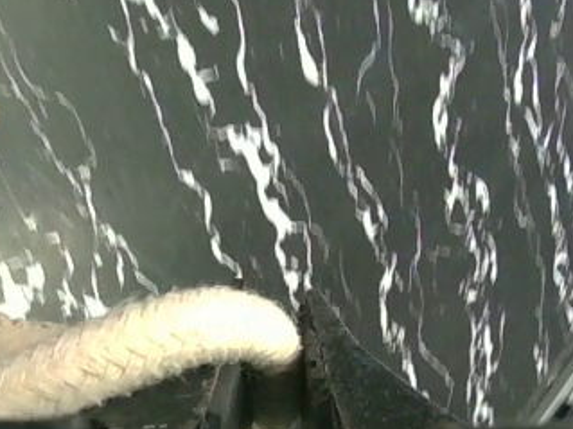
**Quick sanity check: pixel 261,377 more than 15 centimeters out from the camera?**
No

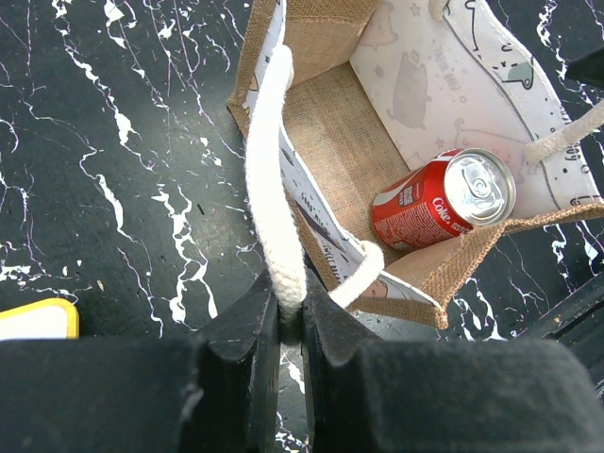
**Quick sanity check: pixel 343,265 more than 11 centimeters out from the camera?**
Yes

